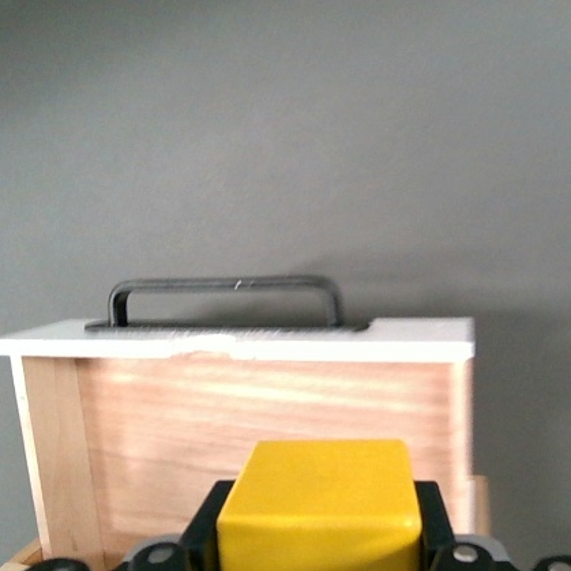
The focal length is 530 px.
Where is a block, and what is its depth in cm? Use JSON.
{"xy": [320, 521], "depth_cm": 12.7}
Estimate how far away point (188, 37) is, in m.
0.435
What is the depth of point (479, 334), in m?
0.453
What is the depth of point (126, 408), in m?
0.403
